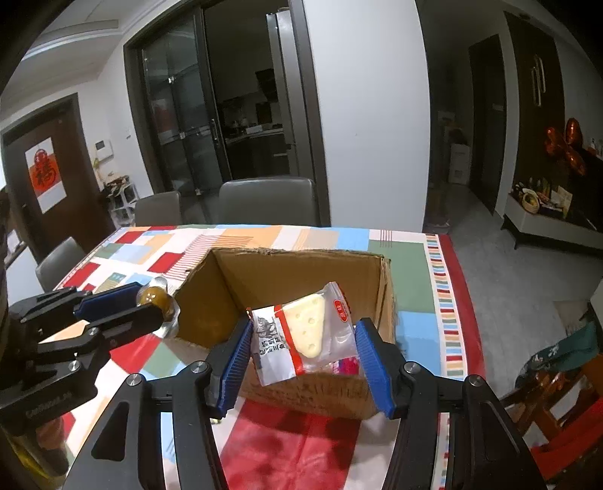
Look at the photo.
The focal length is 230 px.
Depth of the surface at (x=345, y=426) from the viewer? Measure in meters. 0.23 metres.
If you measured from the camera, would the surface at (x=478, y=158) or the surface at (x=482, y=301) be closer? The surface at (x=482, y=301).
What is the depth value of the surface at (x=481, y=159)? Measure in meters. 2.13 metres.
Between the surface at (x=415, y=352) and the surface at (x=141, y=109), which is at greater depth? The surface at (x=141, y=109).
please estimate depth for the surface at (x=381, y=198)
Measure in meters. 1.29 metres.
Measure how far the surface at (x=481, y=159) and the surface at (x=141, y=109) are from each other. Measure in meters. 3.73 metres.
